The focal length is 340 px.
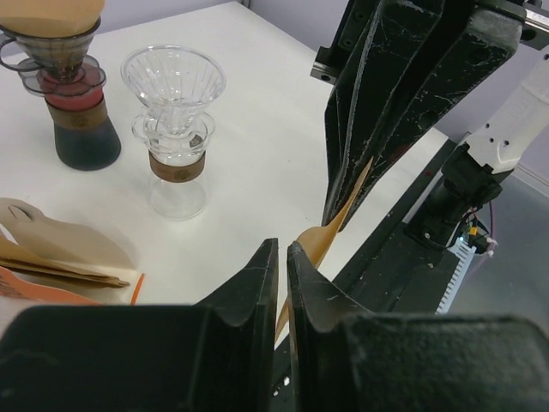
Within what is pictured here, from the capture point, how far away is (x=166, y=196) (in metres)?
0.481

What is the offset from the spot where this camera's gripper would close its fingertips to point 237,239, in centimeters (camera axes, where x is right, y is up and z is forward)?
(-6.2, -2.9, 34.4)

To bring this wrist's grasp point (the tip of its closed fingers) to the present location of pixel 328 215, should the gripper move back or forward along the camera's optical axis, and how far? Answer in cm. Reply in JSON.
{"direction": "forward", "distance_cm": 4.3}

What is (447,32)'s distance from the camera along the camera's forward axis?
128 mm

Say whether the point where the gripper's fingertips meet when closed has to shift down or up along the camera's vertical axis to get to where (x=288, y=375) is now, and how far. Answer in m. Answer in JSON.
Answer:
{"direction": "down", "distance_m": 0.182}

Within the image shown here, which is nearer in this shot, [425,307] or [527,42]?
[527,42]

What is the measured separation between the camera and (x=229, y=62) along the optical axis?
76.5 centimetres

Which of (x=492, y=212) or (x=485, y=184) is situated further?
(x=492, y=212)

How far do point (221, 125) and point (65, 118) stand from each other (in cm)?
26.5

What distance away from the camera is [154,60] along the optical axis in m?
0.360

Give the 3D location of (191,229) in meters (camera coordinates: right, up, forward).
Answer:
(-0.126, -0.033, 0.486)

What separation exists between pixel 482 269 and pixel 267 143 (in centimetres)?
43.5

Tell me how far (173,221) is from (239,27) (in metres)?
0.625

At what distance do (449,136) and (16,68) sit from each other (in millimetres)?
866

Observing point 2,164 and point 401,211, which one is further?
point 401,211

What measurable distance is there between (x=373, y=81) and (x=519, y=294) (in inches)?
22.46

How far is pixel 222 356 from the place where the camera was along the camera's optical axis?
48 millimetres

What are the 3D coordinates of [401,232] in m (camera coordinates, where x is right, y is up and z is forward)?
(0.210, -0.044, 0.570)

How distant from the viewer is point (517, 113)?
42.5 cm

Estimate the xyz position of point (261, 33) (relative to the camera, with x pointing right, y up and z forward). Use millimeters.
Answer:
(-47, 460, 884)

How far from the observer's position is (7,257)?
12.70 inches

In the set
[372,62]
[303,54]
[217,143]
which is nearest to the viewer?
[372,62]

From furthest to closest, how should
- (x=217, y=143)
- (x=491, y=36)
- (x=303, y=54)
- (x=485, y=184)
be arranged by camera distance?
1. (x=303, y=54)
2. (x=217, y=143)
3. (x=485, y=184)
4. (x=491, y=36)

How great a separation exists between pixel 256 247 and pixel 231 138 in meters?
0.230

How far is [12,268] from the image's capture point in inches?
12.21

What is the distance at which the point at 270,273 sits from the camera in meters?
0.111

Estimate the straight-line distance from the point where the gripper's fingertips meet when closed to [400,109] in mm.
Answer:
84
